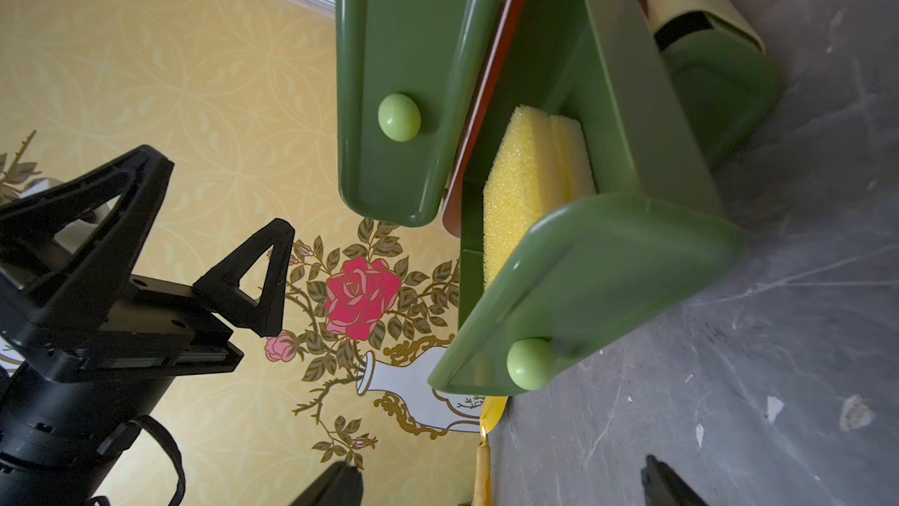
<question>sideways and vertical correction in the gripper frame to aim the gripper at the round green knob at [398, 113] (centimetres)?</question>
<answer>The gripper should go 5 cm to the left and 8 cm up.</answer>
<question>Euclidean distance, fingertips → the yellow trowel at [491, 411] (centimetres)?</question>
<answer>37 cm from the fingertips.</answer>
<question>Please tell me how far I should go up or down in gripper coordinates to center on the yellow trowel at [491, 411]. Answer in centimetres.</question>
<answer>For the arm to point straight at the yellow trowel at [491, 411], its up/down shift in the gripper frame is 25 cm down.</answer>
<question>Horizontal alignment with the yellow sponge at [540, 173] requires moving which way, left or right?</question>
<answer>From what I can see, right.</answer>
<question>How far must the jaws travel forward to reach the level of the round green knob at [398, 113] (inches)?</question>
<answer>6 in ahead.</answer>
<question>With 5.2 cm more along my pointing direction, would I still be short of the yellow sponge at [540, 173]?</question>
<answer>yes</answer>
